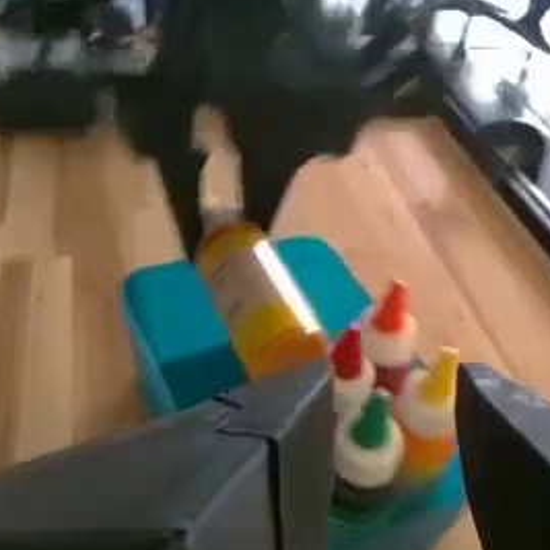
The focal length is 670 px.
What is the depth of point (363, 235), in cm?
52.4
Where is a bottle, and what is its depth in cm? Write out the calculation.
Position in the image: (279, 336)
Endpoints: (218, 311), (290, 276)
Size in the image = √((290 − 218)² + (311 − 276)²) = 80 px
True size ≈ 3.3 cm
Depth = focal length × true size ÷ size in the image = 670 × 3.3 ÷ 80 = 27.6 cm
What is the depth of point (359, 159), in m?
0.61
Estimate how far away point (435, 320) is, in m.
0.46
